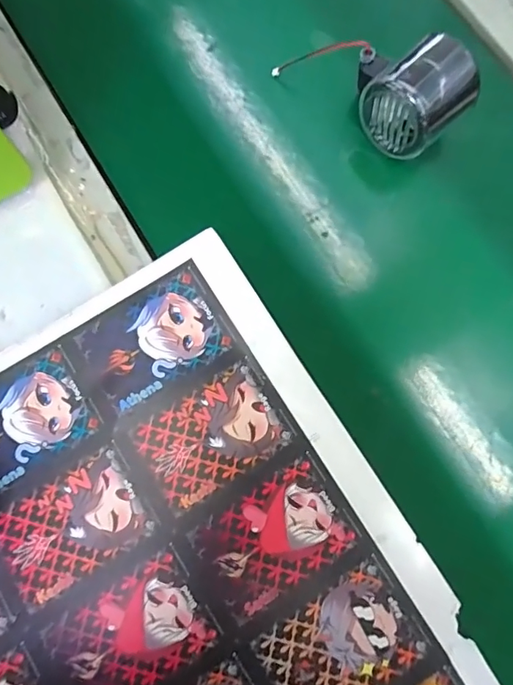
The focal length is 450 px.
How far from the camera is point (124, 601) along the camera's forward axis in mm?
246

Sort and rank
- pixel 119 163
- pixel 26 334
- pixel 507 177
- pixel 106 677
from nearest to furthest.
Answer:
pixel 106 677
pixel 26 334
pixel 119 163
pixel 507 177

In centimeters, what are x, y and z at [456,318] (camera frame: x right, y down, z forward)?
(27.0, -3.2, 61.2)

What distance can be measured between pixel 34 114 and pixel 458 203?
45.6 cm

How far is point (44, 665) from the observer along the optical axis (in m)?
0.240

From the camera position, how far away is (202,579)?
249 millimetres

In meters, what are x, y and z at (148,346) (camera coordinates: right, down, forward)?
(-0.065, 0.002, 0.273)

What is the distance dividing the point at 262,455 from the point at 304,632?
0.096m

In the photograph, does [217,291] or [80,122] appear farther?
[80,122]

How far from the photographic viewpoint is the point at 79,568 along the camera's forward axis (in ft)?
0.821

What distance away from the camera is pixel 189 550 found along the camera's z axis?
9.87 inches

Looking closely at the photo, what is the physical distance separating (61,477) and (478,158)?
518mm

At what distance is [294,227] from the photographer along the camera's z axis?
0.330 metres

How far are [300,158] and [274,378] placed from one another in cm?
17.9

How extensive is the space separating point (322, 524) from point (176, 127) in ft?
0.939

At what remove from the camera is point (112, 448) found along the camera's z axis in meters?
0.263

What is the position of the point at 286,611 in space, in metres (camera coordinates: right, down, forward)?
(0.016, 0.147, 0.248)

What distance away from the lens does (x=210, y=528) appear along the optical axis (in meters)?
0.253

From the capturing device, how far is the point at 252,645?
0.803 feet

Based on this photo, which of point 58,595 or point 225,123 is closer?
point 58,595

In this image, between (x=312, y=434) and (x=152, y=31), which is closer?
(x=312, y=434)

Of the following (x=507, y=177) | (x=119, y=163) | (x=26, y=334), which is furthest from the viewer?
(x=507, y=177)

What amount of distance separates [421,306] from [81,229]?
48.0cm
